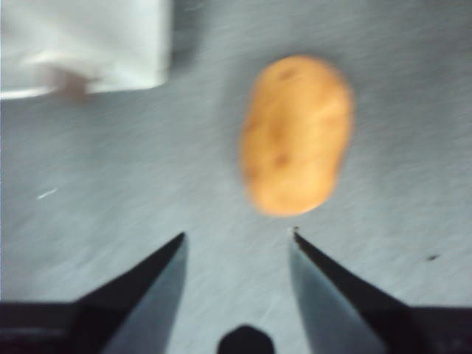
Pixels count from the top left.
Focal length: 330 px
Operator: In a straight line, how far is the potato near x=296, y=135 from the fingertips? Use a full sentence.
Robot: Distance from the claw tips to the potato near x=296, y=135 is estimated at 0.079 m.
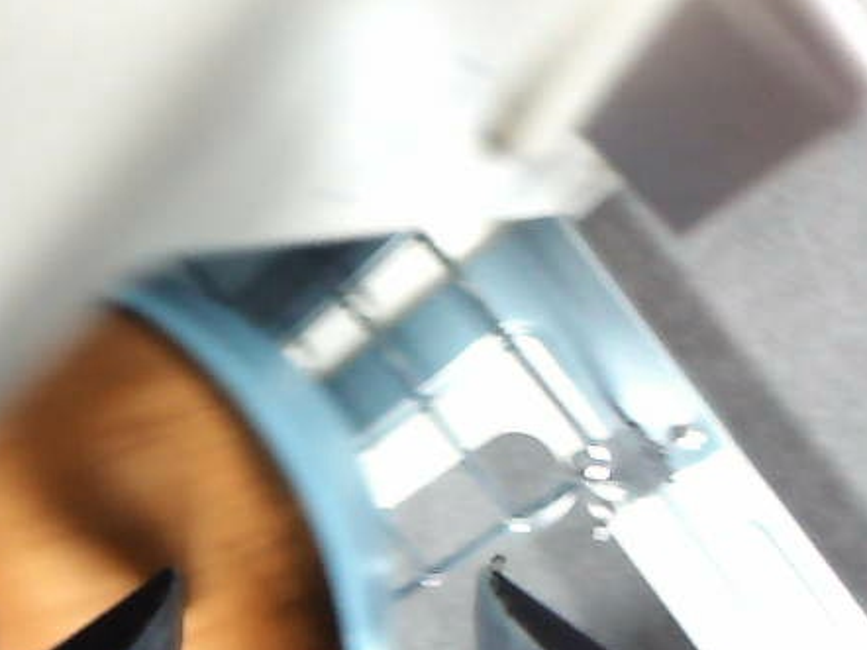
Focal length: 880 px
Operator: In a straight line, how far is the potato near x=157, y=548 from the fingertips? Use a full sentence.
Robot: Distance from the claw tips to the potato near x=157, y=548 is estimated at 0.030 m.
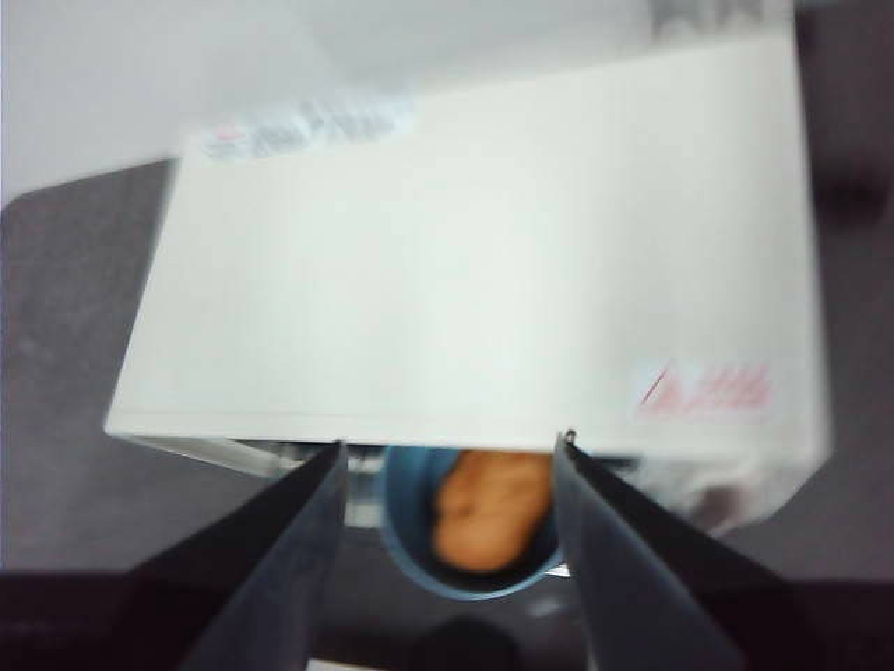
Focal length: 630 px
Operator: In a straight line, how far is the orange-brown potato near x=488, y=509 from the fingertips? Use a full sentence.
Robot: Distance from the claw tips to the orange-brown potato near x=488, y=509 is estimated at 0.209 m.
